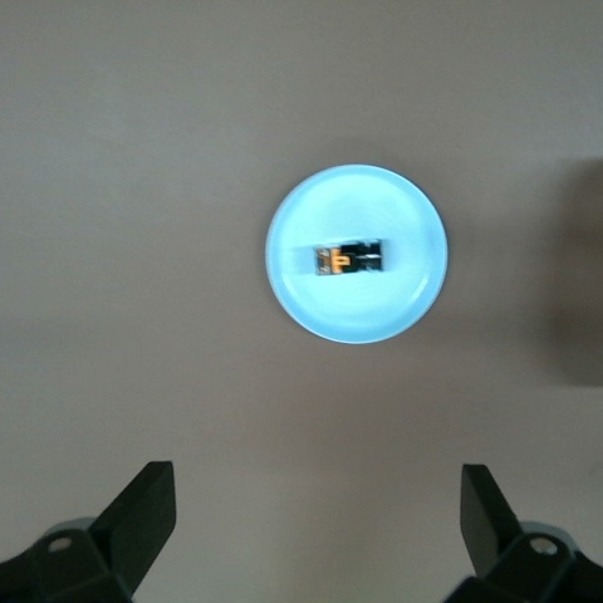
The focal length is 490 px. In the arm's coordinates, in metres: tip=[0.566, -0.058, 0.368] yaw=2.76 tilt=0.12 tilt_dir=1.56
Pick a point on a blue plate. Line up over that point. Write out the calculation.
Blue plate: at (348, 204)
Where the gripper would land: (323, 297)
Offset right in the image ≈ 0.029 m
Offset up in the image ≈ 0.099 m
Image right, in the arm's axes = (cos(yaw), sin(yaw)) = (cos(2.76), sin(2.76)) = (-0.928, 0.372)
Image up, in the arm's axes = (-sin(yaw), cos(yaw)) = (-0.372, -0.928)
Move = offset right × image right + offset up × image up = 0.029 × (-0.928, 0.372) + 0.099 × (-0.372, -0.928) = (-0.064, -0.081) m
New position = tip + move = (0.566, -0.058) + (-0.064, -0.081) = (0.502, -0.139) m
Distance to move = √((-0.064)² + (-0.081)²) = 0.103 m
Already lined up (within 0.02 m)? 0.103 ≥ 0.02, so no
